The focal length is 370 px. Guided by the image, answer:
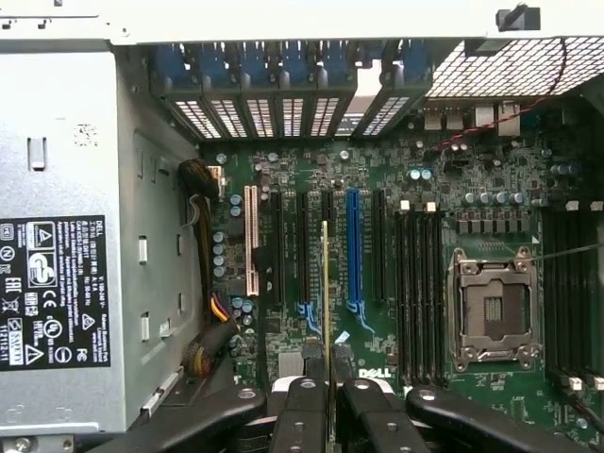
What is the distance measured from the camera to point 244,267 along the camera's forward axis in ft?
0.993

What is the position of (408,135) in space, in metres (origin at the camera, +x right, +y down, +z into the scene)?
(0.089, -0.079, 0.306)

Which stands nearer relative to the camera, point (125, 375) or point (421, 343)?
point (125, 375)

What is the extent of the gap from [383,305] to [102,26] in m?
0.259

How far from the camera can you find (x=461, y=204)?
0.307 m

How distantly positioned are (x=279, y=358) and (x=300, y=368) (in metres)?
0.018

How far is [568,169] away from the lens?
0.303 m

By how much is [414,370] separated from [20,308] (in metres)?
0.269

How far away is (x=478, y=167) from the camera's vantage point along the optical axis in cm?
30.8

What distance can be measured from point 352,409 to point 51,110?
164mm

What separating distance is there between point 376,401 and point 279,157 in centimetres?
23.3

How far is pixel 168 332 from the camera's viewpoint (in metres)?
0.211

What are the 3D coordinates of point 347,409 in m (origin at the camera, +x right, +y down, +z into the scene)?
(0.013, 0.049, 0.102)

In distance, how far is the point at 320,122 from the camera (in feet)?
0.843

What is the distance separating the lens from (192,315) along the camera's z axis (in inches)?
10.67

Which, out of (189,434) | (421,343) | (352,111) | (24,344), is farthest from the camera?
(421,343)

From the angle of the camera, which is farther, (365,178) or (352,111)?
(365,178)

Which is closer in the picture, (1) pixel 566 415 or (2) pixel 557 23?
(2) pixel 557 23

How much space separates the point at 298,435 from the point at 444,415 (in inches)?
1.51

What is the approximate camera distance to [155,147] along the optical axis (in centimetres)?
20.1

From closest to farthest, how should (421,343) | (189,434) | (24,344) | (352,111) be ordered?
(189,434), (24,344), (352,111), (421,343)

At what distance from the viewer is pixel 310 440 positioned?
79 mm

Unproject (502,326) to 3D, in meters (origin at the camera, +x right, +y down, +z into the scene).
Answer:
(0.166, 0.078, 0.304)
